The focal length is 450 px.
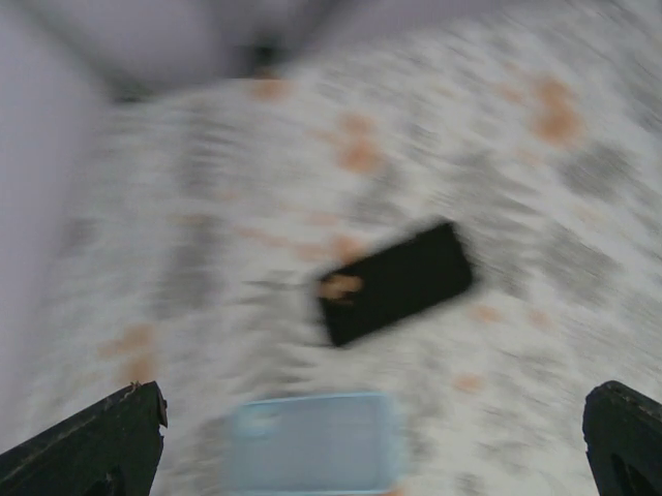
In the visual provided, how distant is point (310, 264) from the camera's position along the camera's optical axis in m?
0.449

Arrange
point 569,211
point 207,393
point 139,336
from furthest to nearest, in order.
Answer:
point 139,336 → point 207,393 → point 569,211

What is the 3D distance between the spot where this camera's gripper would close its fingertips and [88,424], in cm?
5.2

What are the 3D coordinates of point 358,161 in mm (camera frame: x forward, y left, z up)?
(472, -30, 91)

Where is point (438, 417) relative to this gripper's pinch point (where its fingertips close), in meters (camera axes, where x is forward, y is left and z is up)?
(0.256, -0.077, -0.101)

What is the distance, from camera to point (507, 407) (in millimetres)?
334

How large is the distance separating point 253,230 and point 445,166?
213 millimetres

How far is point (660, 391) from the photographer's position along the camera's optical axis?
0.979 feet

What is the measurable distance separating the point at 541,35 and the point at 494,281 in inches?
10.52

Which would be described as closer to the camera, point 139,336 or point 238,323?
point 238,323

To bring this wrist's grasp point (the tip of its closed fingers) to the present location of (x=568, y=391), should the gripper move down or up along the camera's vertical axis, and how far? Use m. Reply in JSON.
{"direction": "down", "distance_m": 0.073}

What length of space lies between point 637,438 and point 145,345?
495 millimetres

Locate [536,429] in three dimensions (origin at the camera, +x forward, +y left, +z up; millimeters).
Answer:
(321, -153, -135)

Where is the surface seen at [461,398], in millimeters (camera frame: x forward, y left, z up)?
(350, -105, -120)

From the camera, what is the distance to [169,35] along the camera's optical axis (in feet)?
1.912

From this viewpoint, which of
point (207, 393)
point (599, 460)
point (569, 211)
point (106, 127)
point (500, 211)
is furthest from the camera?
point (106, 127)

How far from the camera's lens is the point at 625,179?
358 millimetres

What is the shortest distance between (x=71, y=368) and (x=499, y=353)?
0.462m

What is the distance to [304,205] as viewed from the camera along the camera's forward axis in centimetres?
47.9

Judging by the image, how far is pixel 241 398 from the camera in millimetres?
426

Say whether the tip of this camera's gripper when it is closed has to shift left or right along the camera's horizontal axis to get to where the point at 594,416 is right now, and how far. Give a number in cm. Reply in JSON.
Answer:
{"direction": "right", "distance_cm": 4.4}

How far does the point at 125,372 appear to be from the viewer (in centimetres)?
49.1

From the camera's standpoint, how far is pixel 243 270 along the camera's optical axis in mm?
479

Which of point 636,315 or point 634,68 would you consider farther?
point 634,68

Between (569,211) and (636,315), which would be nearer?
(636,315)

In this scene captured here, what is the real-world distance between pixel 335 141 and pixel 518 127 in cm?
19.1

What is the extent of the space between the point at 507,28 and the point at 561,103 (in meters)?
0.115
